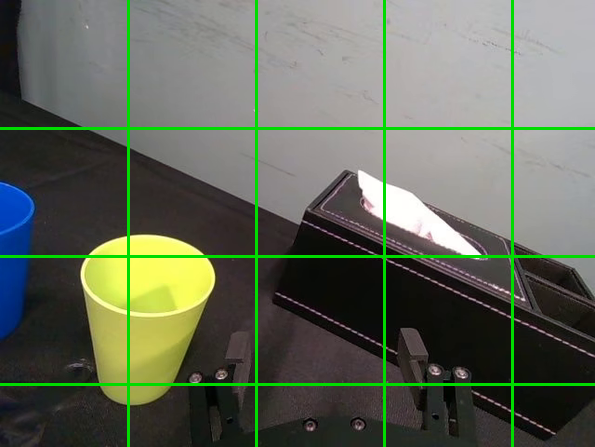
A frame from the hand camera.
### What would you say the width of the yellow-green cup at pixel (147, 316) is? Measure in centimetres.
around 5.6 centimeters

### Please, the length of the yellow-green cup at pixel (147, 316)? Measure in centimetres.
around 9.4 centimeters

